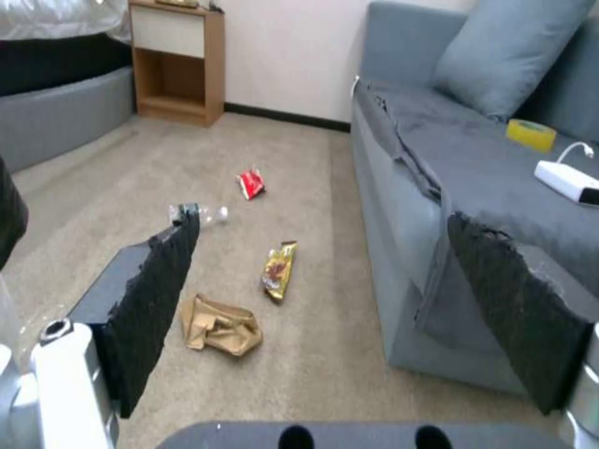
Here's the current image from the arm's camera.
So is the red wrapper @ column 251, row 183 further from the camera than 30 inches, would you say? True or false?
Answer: true
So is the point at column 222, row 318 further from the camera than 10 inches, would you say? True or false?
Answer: true
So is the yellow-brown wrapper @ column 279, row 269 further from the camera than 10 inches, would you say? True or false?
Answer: true
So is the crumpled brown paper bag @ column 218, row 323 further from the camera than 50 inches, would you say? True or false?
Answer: false
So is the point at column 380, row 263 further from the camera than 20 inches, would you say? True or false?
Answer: true
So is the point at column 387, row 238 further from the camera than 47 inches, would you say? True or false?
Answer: false
